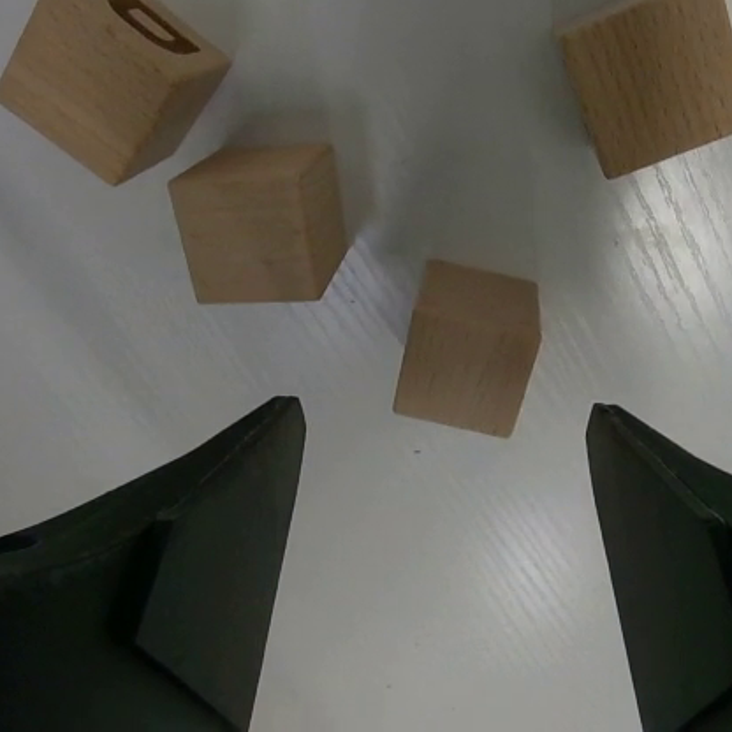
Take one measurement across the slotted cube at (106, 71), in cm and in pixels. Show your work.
Actual span ~ 3.9 cm
Edge pixels: (53, 143), (158, 2)
Apparent span = sqrt((158 - 53)**2 + (143 - 2)**2) = 176 px
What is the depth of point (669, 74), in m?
0.128
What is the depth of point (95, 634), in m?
0.065
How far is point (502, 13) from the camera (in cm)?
15.2
